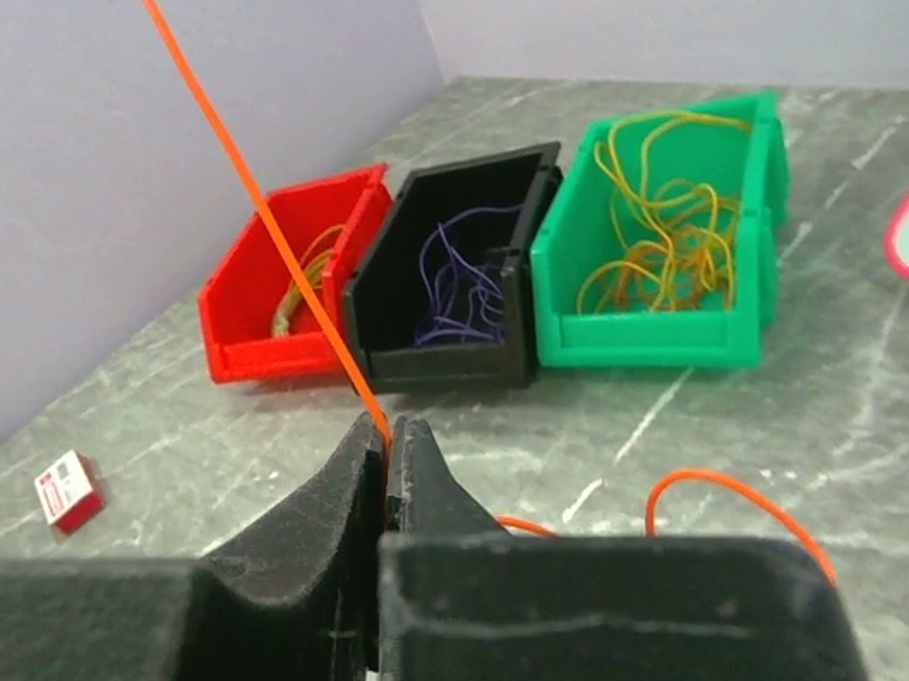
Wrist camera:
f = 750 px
Please tell me the depth of the small red box at (71, 494) as seen from the camera.
A) 546 millimeters
B) 1103 millimeters
Answer: A
Is the breadth of the small red box at (71, 494) smaller than 30 millimeters?
A) Yes
B) No
Answer: B
